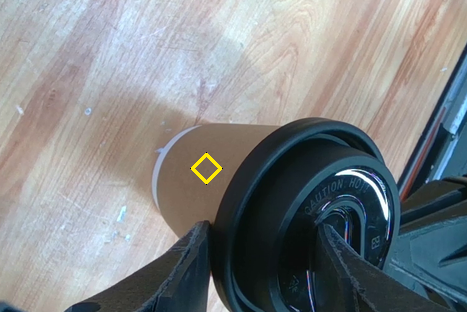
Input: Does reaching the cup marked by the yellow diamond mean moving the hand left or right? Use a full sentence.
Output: Compared with the jaws, the cup marked by the yellow diamond is off to the left.
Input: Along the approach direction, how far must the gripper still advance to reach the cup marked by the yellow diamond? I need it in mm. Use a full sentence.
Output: To be level with the cup marked by the yellow diamond, the gripper must still advance 25 millimeters.
